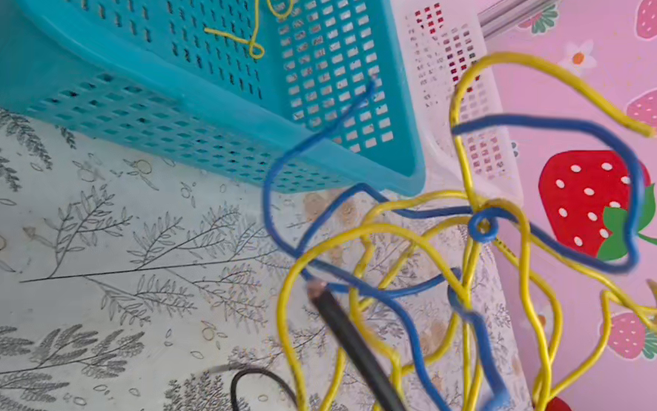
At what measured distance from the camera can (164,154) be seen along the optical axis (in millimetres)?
317

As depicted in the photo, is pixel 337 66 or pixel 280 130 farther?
pixel 337 66

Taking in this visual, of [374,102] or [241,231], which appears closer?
[241,231]

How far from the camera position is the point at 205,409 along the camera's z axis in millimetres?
289

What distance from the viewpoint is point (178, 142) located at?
11.73 inches

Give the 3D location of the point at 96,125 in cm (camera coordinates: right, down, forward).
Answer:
(-10.7, -3.4, 28.0)

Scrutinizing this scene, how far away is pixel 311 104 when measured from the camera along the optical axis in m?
0.419

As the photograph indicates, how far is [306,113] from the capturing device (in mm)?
419

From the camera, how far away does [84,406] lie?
0.812 ft

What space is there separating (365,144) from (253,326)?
0.149 metres

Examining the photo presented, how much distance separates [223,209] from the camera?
1.159 feet

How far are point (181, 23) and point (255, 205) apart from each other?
4.82 inches

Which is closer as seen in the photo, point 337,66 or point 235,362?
point 235,362

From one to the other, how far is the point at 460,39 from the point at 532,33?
0.250 m

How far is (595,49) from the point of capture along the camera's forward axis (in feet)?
2.463

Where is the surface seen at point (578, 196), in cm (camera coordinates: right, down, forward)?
(39.4, -1.5, 72.8)

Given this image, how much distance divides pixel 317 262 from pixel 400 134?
108 millimetres
